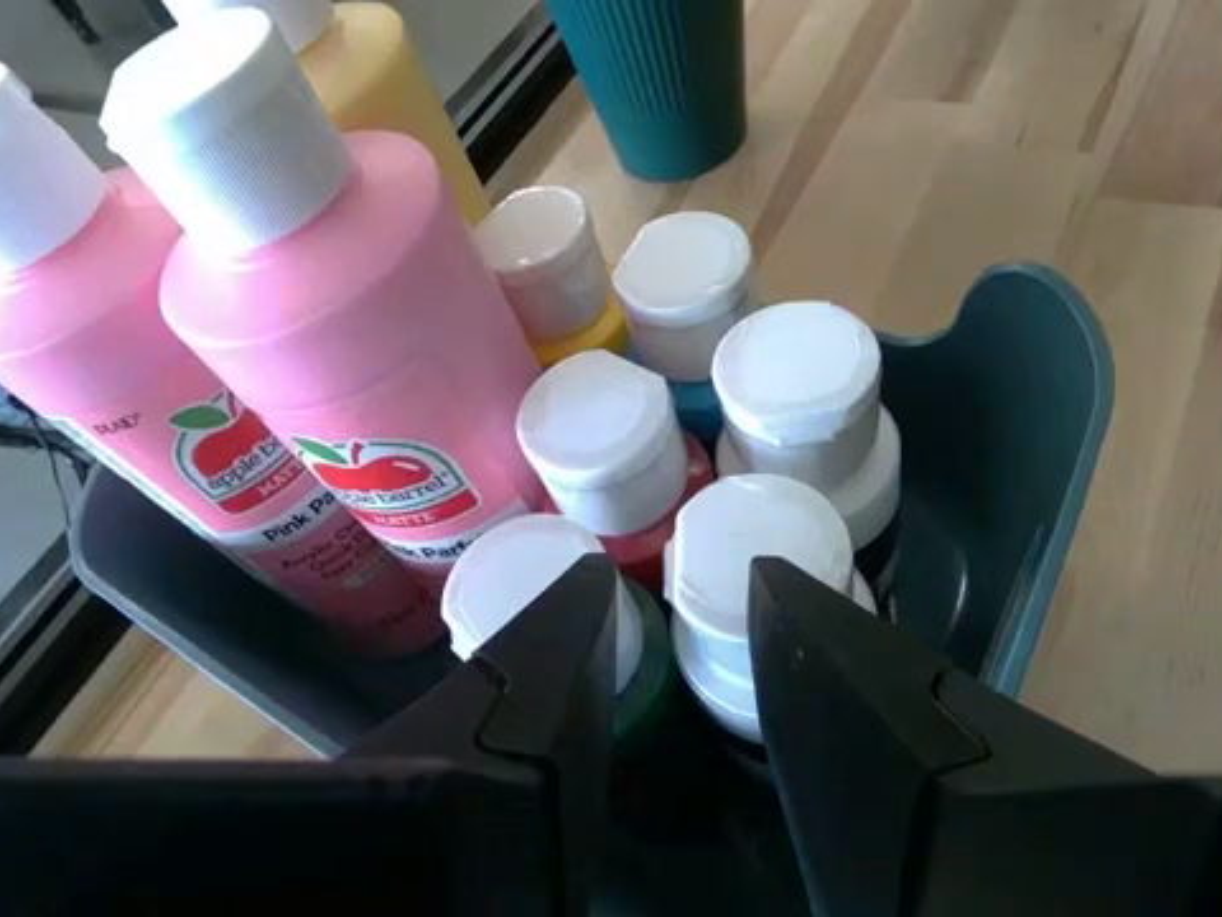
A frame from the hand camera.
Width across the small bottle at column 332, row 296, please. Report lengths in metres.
0.045 m
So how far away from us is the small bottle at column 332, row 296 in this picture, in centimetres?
11.7 cm
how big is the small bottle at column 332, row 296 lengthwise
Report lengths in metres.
0.093 m
